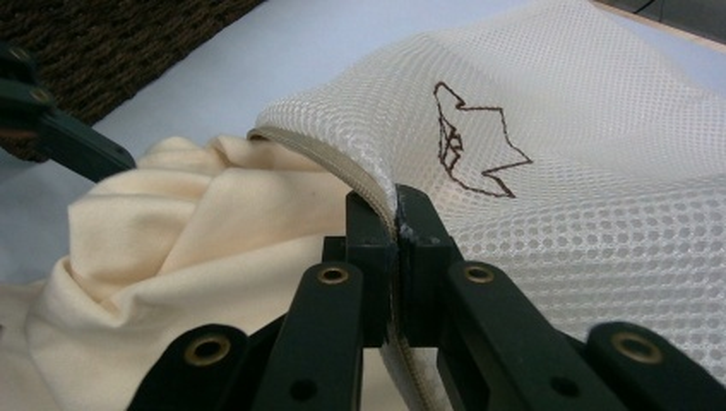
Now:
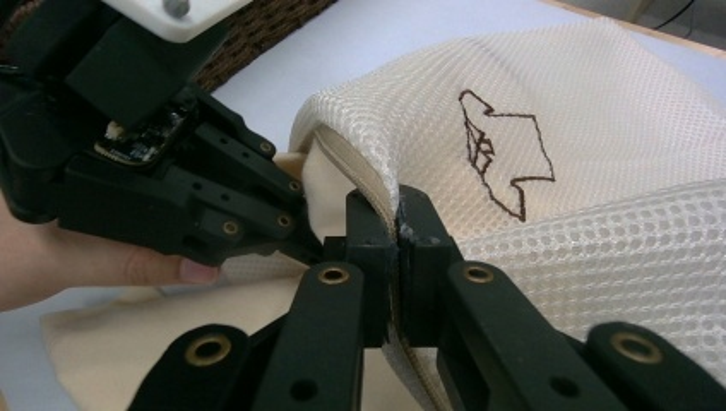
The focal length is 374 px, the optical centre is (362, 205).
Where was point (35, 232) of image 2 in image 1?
out of view
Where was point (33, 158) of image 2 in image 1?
out of view
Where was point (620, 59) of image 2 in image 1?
[599, 40]
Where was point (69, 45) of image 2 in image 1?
out of view
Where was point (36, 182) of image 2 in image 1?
out of view
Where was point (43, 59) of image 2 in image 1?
out of view
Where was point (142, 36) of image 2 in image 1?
out of view
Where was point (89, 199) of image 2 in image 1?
out of view
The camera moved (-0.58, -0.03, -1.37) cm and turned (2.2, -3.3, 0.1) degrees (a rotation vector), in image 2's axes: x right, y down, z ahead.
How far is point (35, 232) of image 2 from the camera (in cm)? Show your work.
Match in image 1: out of view, so can't triangulate
Depth ≈ 13.0 cm
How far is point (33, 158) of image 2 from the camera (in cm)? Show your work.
Match in image 1: out of view, so can't triangulate
Depth ≈ 10.0 cm
